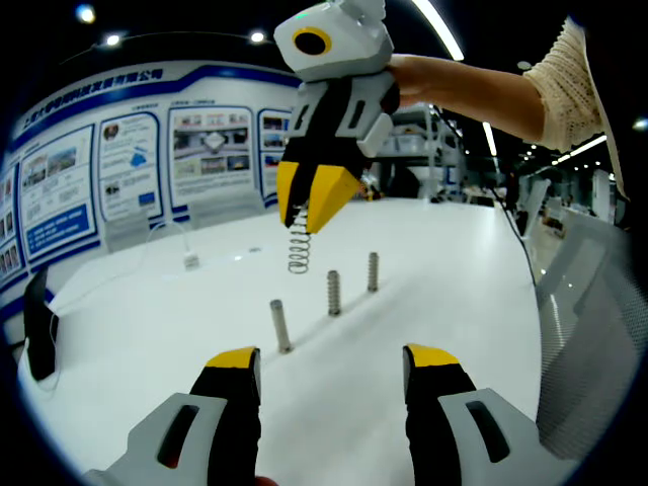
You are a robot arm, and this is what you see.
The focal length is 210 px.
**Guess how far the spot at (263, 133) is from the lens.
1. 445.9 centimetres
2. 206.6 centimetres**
2. 206.6 centimetres

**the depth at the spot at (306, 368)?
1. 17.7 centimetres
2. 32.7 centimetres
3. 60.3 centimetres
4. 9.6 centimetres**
1. 17.7 centimetres

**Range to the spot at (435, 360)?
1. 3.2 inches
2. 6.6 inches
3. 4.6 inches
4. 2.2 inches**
1. 3.2 inches

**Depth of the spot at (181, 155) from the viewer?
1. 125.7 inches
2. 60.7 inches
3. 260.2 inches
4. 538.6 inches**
2. 60.7 inches

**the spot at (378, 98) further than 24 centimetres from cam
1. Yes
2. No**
2. No

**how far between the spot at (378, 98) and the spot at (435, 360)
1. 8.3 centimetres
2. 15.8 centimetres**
2. 15.8 centimetres

